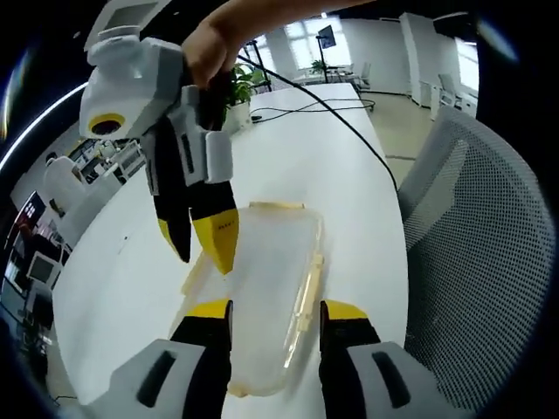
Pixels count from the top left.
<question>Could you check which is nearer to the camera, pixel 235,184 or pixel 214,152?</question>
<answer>pixel 214,152</answer>
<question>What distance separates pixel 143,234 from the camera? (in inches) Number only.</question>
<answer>13.9</answer>
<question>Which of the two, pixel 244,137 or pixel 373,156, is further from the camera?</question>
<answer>pixel 244,137</answer>
